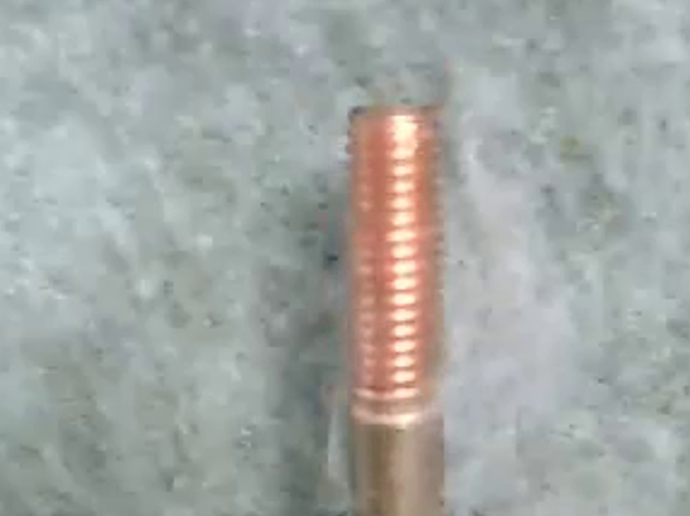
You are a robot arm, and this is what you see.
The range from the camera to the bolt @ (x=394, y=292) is 10.9cm.
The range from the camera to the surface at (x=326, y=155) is 13.9cm.
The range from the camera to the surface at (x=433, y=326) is 11.2cm.
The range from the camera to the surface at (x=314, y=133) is 13.8cm.
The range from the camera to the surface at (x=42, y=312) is 15.5cm.
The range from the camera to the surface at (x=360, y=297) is 11.1cm.
